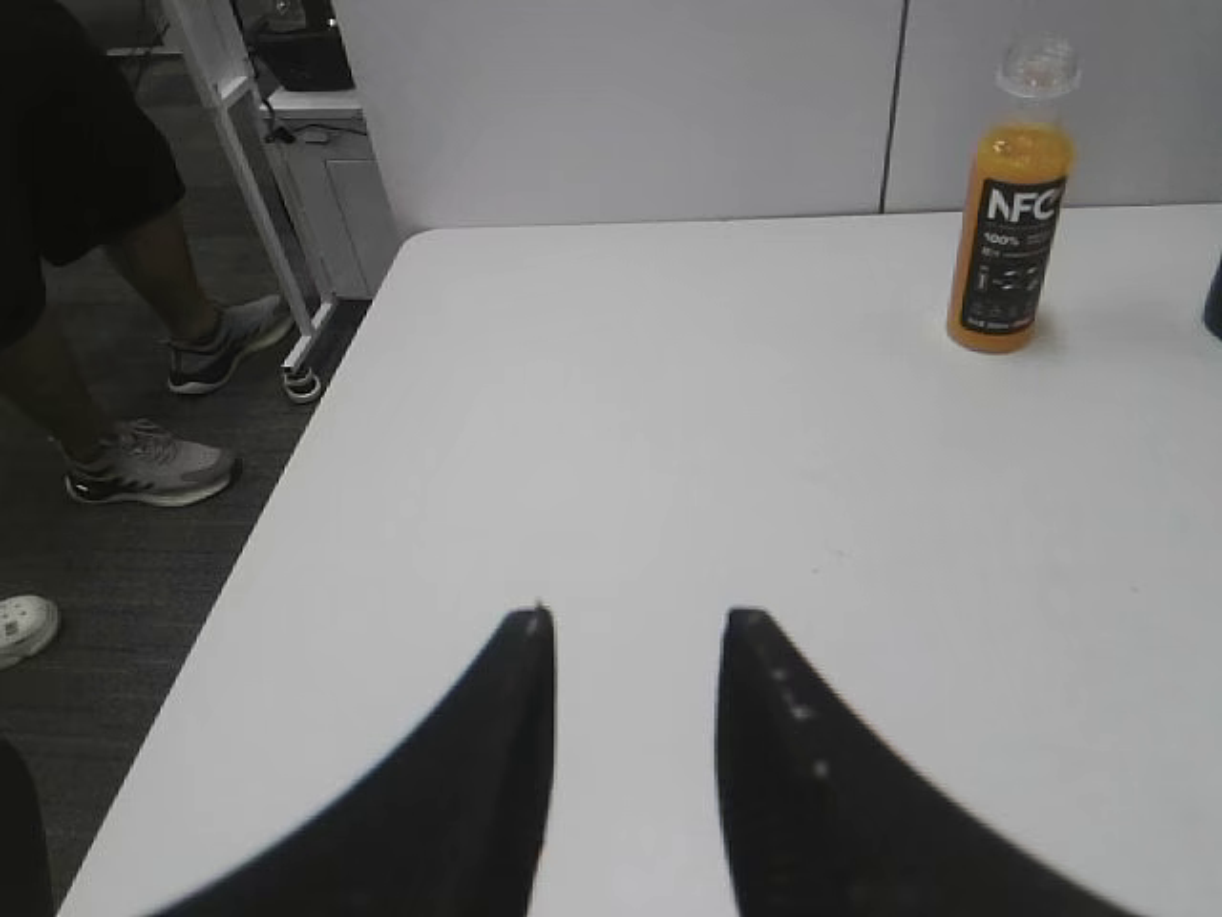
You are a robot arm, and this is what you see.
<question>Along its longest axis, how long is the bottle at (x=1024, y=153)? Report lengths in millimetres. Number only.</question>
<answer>174</answer>
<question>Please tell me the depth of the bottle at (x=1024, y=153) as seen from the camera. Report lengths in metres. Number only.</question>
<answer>0.501</answer>
